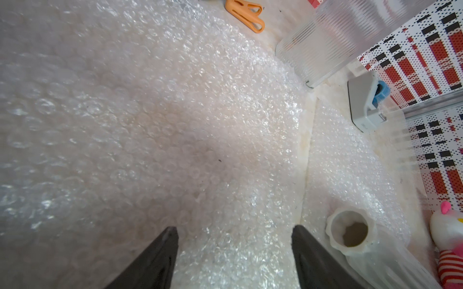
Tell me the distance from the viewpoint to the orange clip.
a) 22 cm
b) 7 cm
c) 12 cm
a) 22 cm
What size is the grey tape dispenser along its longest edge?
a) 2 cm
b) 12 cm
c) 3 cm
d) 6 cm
b) 12 cm
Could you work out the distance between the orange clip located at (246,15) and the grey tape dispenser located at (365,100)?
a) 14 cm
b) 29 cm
b) 29 cm
